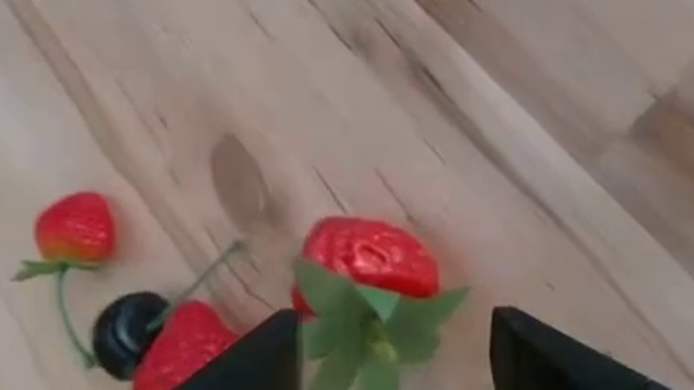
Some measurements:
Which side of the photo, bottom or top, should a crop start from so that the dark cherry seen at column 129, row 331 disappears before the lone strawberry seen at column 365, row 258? Bottom
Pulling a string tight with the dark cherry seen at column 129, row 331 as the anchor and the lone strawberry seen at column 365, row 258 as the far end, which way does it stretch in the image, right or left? Right
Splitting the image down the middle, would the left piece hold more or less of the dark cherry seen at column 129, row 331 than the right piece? More
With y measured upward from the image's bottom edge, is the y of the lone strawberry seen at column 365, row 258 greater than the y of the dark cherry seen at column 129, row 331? Yes
